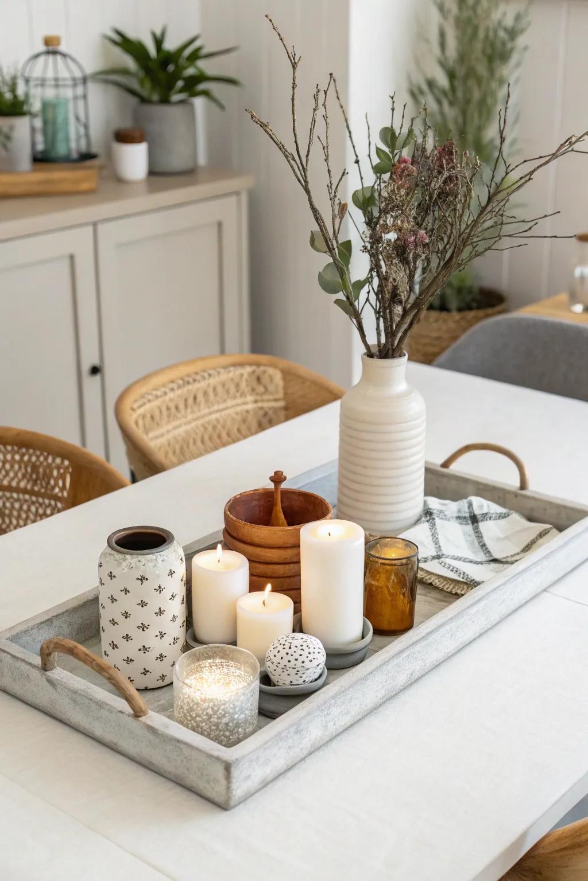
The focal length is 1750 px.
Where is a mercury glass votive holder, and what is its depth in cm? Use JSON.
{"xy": [217, 693], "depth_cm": 180.4}
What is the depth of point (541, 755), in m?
1.826
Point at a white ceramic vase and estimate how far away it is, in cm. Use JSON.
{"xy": [380, 449], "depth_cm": 218.9}
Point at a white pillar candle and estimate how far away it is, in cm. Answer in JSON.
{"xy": [332, 580], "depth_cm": 193.3}
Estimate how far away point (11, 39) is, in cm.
373.9
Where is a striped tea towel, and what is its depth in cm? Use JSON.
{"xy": [471, 542], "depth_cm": 222.5}
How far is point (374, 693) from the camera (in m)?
1.878
